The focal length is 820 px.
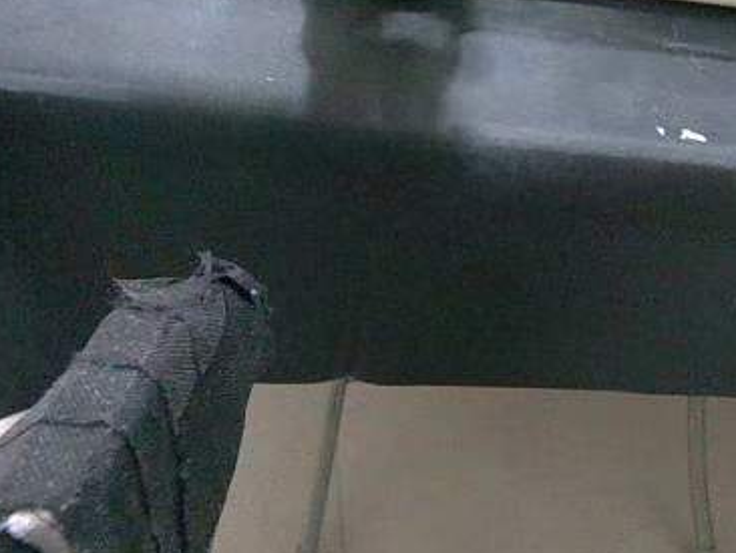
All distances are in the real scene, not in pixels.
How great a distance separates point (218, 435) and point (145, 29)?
0.636 feet

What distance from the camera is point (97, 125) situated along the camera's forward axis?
0.233 m

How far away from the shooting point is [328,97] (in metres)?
0.244

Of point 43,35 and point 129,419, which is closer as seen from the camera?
point 129,419

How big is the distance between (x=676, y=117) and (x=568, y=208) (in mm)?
50

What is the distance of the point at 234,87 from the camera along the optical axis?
241mm

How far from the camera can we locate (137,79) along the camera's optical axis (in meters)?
0.237

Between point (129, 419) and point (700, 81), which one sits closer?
point (129, 419)

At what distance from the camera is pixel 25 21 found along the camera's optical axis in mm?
243

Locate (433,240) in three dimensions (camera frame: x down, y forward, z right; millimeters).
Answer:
(-11, 254, 20)

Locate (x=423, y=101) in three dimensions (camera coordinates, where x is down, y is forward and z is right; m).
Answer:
(-0.053, 0.247, 0.017)

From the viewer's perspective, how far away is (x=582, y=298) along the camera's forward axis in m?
0.270

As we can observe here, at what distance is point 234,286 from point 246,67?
0.168 m

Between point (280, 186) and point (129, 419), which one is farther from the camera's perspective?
point (280, 186)

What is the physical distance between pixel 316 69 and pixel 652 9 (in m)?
0.140

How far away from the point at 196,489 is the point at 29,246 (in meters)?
0.191

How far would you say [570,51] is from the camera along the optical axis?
0.897ft

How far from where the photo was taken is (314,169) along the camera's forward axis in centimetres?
24.0

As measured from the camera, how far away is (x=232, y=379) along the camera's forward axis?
91 mm

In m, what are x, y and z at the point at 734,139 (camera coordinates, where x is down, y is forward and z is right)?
(-0.044, 0.251, 0.118)

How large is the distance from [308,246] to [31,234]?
0.079 meters
